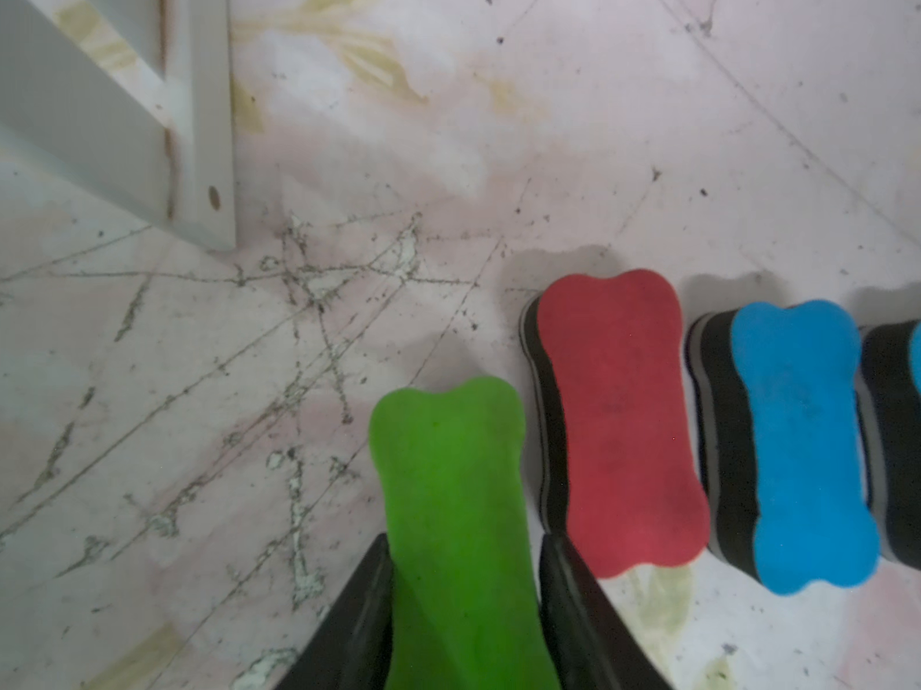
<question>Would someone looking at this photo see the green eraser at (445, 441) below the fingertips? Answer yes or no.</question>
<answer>no</answer>
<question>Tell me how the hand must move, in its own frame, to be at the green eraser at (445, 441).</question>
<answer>left: 0.006 metres, up: 0.027 metres, forward: 0.007 metres</answer>
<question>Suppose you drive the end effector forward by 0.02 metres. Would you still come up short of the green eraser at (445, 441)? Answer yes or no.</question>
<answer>no</answer>
